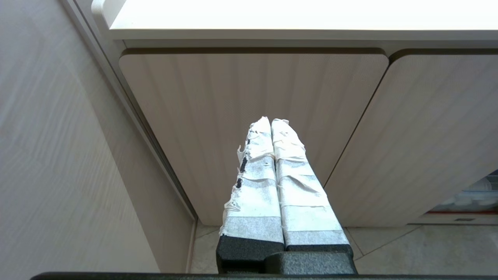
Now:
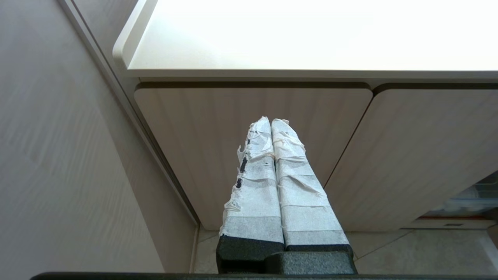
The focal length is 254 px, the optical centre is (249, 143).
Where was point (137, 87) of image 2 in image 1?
[122, 53]
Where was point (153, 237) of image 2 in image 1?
[145, 229]
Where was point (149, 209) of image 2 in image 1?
[140, 198]
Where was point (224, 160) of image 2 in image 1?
[221, 144]
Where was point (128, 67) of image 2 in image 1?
[110, 26]
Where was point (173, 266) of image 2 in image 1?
[168, 263]
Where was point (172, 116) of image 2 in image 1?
[162, 90]
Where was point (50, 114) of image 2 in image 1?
[12, 73]
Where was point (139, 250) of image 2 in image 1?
[128, 242]
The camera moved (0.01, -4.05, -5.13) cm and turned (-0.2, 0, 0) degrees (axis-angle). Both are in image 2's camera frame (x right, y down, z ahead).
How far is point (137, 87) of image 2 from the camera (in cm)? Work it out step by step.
In image 1: (122, 53)
Lens distortion: small
Corrected for the turn = (122, 53) rotated by (0.2, 0, 0) degrees = (122, 52)
Shift in y = 52 - 87 = -35 px
Pixels from centre = 52 - 143 = -91 px
Depth = (focal length * move down - pixels from centre * move ahead) / shift = (254 * (-4.05) - (-91) * (-5.13)) / (-35) = (-1028.7 - 466.83) / (-35) = -1495.53 / (-35) = 42.7 cm
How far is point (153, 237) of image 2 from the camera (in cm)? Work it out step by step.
In image 1: (145, 229)
Lens distortion: small
Corrected for the turn = (145, 229) rotated by (0.2, 0, 0) degrees = (145, 228)
Shift in y = 228 - 237 = -9 px, too small to triangulate
Estimated depth ≈ 66.0 cm
